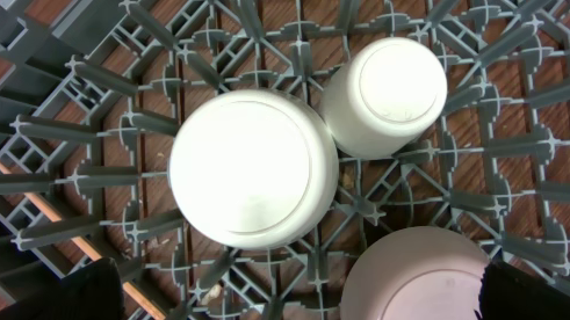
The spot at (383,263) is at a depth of 244 millimetres.
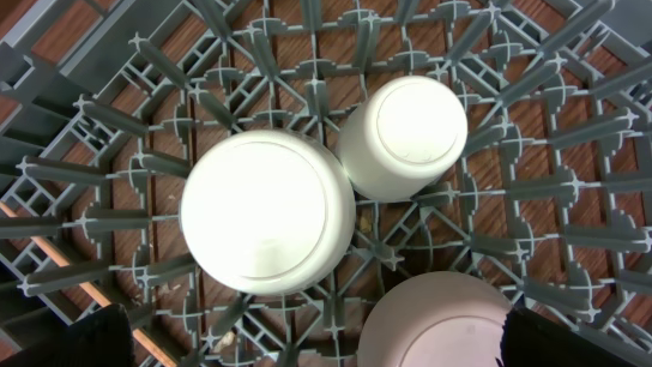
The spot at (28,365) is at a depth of 63 millimetres.
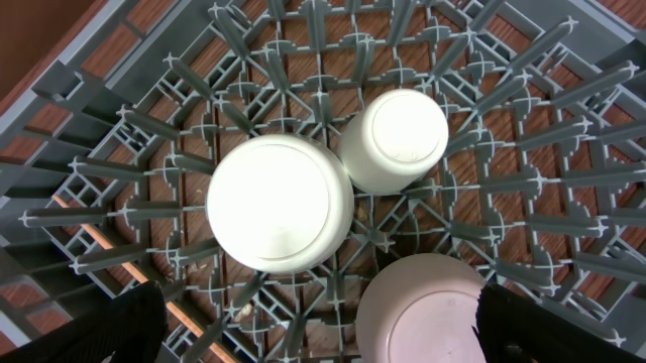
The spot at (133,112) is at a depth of 260 millimetres.
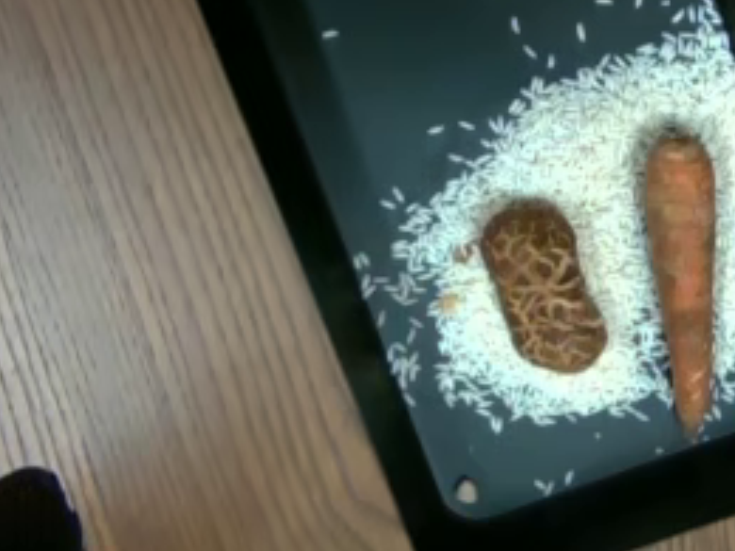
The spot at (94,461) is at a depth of 400 millimetres.
